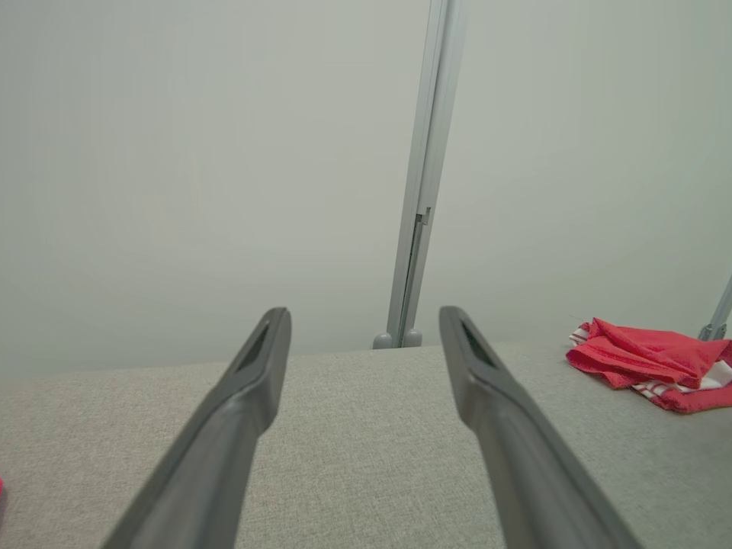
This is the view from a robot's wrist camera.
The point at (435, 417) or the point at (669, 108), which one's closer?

The point at (435, 417).

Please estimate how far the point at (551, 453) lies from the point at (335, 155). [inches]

Approximately 24.1 inches.

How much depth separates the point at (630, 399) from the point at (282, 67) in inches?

Approximately 6.5 inches.

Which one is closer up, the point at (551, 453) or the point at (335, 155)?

The point at (551, 453).

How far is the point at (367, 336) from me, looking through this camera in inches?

Approximately 30.1 inches.

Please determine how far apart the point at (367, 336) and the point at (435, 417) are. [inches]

Approximately 17.3 inches.

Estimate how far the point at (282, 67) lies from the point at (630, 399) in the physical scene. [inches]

Approximately 24.4 inches.

